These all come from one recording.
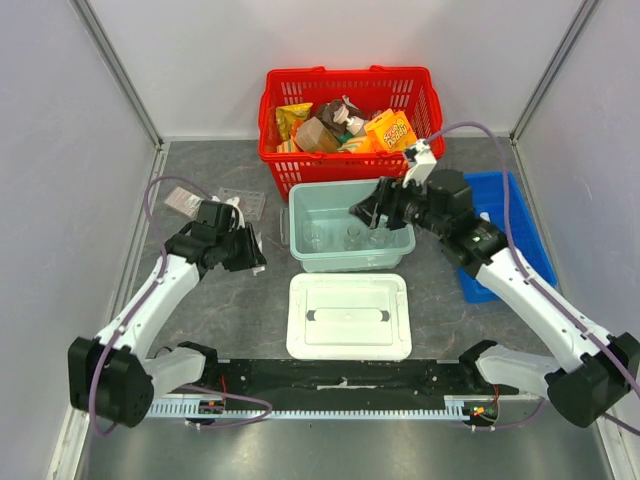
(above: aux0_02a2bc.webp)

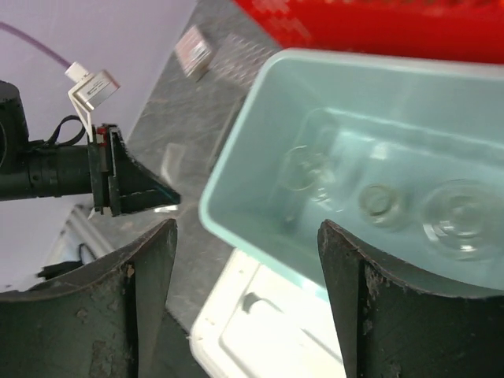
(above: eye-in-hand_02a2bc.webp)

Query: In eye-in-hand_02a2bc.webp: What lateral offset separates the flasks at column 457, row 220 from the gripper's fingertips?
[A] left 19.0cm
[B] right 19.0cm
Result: B
